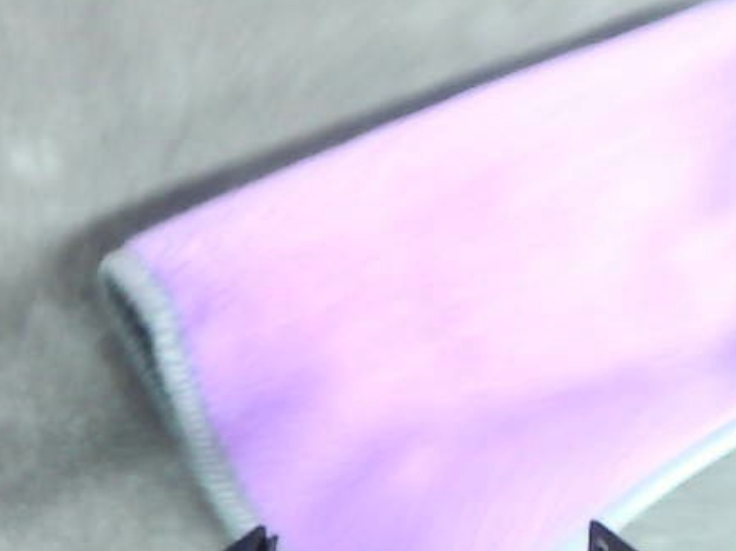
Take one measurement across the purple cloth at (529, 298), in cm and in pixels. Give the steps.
True size ≈ 13.3 cm
Opposite edges: (442, 103), (626, 516)
Size in pixels = √((626 - 442)² + (516 - 103)²) = 452 px
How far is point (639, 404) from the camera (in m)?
0.238
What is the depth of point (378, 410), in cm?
19.0
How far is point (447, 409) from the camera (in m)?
0.201
